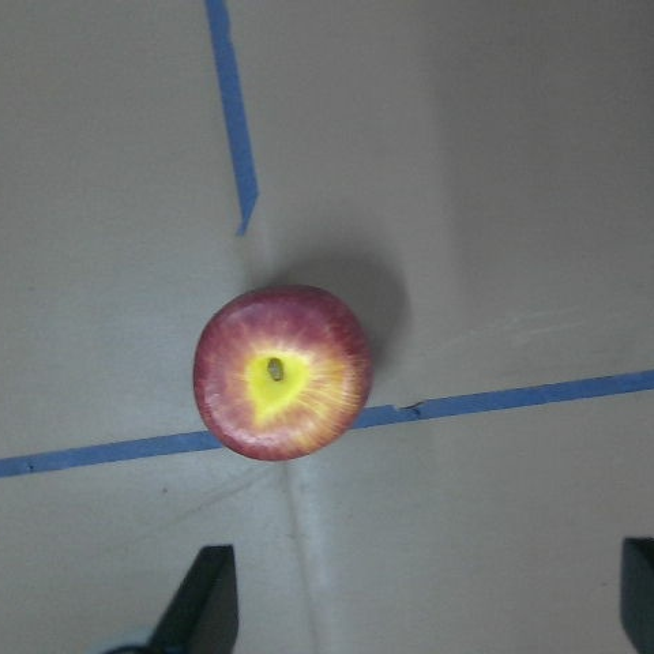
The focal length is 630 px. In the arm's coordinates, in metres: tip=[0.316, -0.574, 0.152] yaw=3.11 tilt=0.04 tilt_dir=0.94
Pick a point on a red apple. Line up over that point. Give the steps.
Red apple: at (282, 367)
Where the gripper would land: (409, 405)
Error right in the image ≈ -0.052 m
Error up in the image ≈ 0.031 m
Image right, in the arm's axes = (cos(yaw), sin(yaw)) = (cos(3.11), sin(3.11)) = (-1.000, 0.032)
Image up, in the arm's axes = (-sin(yaw), cos(yaw)) = (-0.032, -1.000)
Move = error right · image right + error up · image up = -0.052 · (-1.000, 0.032) + 0.031 · (-0.032, -1.000) = (0.051, -0.033) m
Target = tip + move = (0.316, -0.574) + (0.051, -0.033) = (0.367, -0.607) m
Length of the move = √(0.051² + (-0.033)²) = 0.061 m
Lined up to begin with (within 0.02 m)? 0.061 ≥ 0.02, so no
